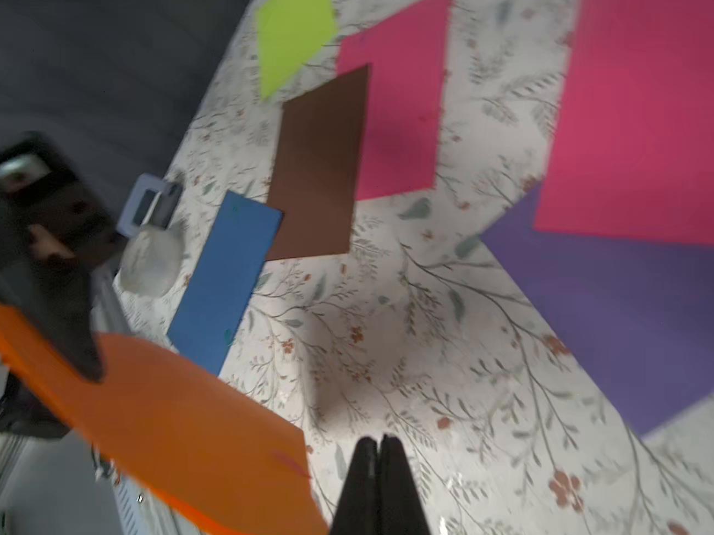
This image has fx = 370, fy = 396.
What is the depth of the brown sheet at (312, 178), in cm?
44.0
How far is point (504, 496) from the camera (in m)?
0.224
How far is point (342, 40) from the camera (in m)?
0.460
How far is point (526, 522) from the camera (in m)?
0.214
